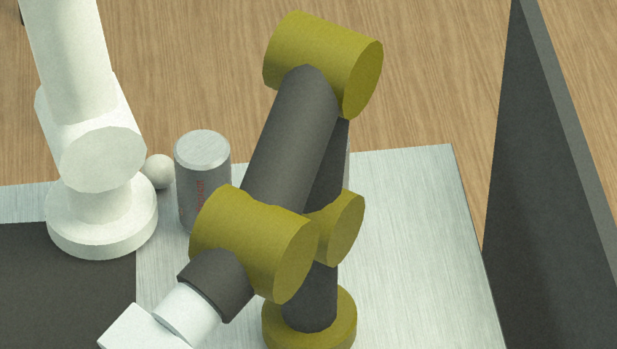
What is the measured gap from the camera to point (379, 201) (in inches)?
77.77

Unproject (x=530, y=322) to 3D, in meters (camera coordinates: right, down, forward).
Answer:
(0.269, 0.179, 1.960)

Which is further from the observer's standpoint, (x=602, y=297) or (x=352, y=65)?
(x=602, y=297)

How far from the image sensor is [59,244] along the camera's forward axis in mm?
1912

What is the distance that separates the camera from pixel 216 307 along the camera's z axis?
1.427 meters

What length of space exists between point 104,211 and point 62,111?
0.165 metres

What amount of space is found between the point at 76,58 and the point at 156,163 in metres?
0.283

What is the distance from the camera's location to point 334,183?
64.47 inches

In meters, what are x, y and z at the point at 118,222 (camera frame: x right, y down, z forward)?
(-0.223, 0.056, 1.903)

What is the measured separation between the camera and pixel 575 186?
5.529 feet

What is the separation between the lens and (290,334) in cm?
179.1

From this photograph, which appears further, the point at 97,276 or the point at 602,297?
the point at 97,276

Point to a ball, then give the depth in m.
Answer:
(159, 171), 1.959 m

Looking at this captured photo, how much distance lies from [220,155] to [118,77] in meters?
1.374

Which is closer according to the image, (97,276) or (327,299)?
(327,299)

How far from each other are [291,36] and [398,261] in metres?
0.450

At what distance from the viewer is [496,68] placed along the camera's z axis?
10.535 feet

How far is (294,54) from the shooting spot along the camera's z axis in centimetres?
154.0
